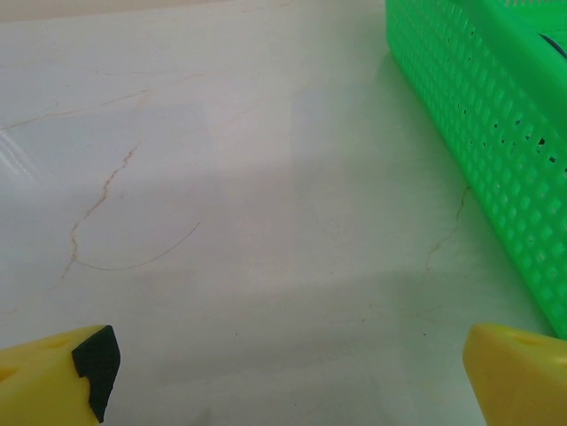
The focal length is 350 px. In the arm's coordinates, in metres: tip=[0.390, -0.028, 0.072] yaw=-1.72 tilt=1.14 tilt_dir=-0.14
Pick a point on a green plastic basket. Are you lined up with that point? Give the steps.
Green plastic basket: pixel (489, 79)
Spot straight below the gripper: (291, 392)
Error right in the picture ≈ 0.083 m
Error up in the picture ≈ 0.098 m
Picture right, in the arm's axes = (cos(yaw), sin(yaw)) = (cos(-1.72), sin(-1.72)) = (-0.149, -0.989)
Picture up, in the arm's axes = (-sin(yaw), cos(yaw)) = (0.989, -0.149)
Move = error right · picture right + error up · picture up = 0.083 · (-0.149, -0.989) + 0.098 · (0.989, -0.149) = (0.085, -0.097) m
New position = tip + move = (0.390, -0.028) + (0.085, -0.097) = (0.475, -0.125) m
Length of the move = √(0.085² + (-0.097)²) = 0.129 m
Lined up (within 0.02 m)? 0.129 ≥ 0.02, so no
